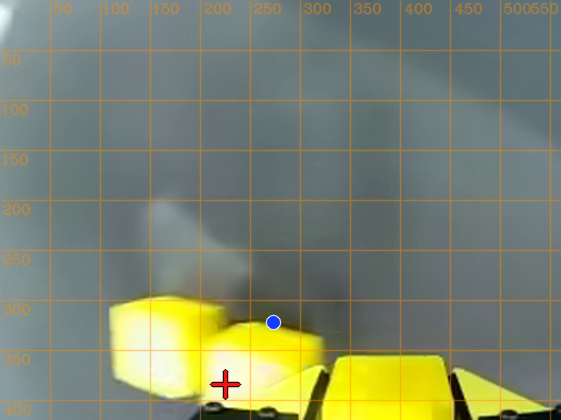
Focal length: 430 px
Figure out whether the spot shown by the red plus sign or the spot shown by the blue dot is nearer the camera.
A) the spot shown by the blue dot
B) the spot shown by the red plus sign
B) the spot shown by the red plus sign
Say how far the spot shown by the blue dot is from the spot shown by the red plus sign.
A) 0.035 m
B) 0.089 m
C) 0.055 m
A) 0.035 m
